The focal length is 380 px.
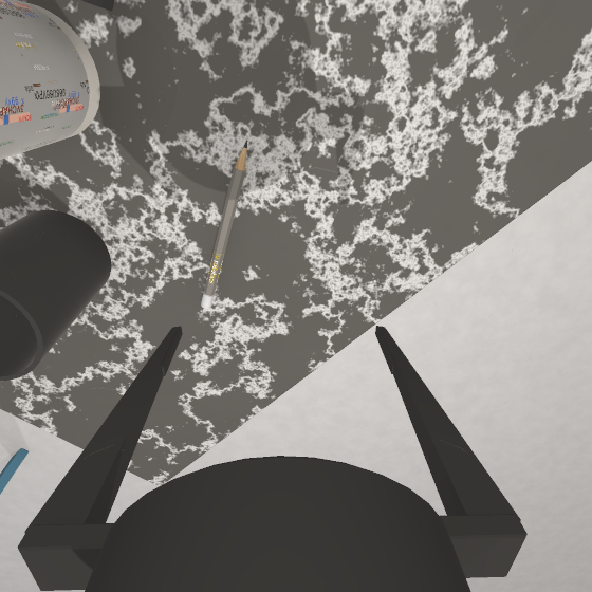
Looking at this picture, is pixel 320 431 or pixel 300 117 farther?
pixel 320 431

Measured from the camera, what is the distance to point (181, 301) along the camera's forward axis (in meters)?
0.305

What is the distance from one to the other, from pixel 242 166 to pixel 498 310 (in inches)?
47.96

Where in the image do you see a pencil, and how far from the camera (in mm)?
(224,228), 267 mm

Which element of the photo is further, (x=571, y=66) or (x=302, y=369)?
(x=302, y=369)

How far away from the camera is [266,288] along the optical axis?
30.1cm

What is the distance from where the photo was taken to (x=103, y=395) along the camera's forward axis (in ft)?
1.165

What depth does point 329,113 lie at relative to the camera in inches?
9.37

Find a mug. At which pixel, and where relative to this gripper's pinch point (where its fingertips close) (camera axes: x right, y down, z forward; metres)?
(44, 284), offset (-0.132, -0.023, 0.019)

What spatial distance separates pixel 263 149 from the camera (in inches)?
9.76

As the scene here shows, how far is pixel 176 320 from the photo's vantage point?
31.4 cm

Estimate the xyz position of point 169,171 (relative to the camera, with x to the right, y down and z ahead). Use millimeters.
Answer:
(-84, -83, 254)

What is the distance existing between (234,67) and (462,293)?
113.6 centimetres

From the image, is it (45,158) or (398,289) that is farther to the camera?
(398,289)

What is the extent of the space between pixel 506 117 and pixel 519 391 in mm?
1461

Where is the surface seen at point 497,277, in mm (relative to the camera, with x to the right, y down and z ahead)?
(622, -57, 1177)

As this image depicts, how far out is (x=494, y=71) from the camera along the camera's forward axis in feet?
0.750

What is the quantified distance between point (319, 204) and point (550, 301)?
1.255 meters

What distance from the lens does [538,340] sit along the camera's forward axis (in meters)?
1.309
